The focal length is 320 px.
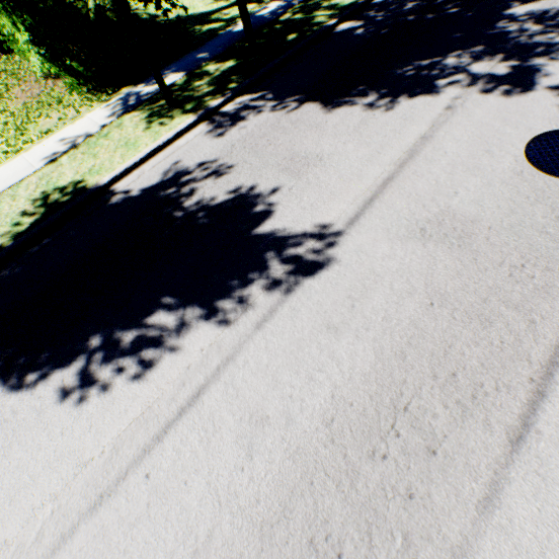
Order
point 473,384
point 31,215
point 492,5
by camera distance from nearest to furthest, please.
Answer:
1. point 473,384
2. point 31,215
3. point 492,5

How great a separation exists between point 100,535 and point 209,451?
1.21 m

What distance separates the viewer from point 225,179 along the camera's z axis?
5.82 metres

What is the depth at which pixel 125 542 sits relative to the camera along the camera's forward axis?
3.07 meters

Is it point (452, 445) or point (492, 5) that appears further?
point (492, 5)

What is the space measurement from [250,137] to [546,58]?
219 inches

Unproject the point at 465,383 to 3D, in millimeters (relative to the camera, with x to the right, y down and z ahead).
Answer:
(1827, 1017, 3117)

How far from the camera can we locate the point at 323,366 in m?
3.54

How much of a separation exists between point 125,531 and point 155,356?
1719 millimetres

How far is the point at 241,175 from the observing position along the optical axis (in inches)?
228

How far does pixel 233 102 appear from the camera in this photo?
7.39 metres

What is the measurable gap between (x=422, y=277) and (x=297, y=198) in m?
2.30

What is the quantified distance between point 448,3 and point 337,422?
1004cm

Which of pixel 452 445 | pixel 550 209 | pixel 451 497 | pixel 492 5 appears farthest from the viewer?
pixel 492 5

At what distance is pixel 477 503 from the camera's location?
8.57 feet

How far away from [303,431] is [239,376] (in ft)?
3.08

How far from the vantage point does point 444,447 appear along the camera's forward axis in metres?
2.88

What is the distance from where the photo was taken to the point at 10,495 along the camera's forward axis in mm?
3562

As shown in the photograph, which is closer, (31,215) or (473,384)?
(473,384)

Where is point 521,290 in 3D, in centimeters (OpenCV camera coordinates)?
(268, 12, 349)

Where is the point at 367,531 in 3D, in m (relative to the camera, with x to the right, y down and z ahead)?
(0.74, 2.10, 2.69)

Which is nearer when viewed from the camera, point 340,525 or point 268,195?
point 340,525

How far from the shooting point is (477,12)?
719 cm
